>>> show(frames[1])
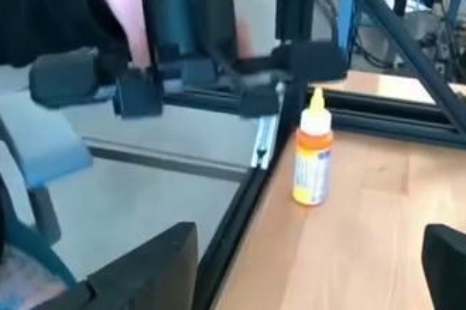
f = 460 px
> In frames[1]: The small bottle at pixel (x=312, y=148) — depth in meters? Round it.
0.42
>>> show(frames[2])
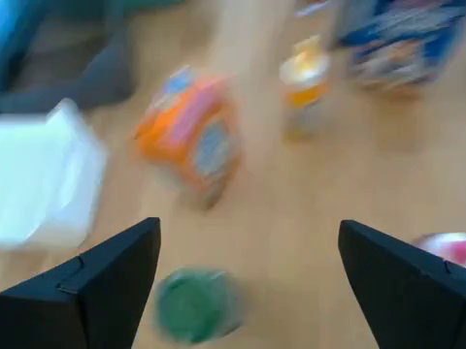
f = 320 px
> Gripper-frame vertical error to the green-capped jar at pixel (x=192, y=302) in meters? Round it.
0.08 down
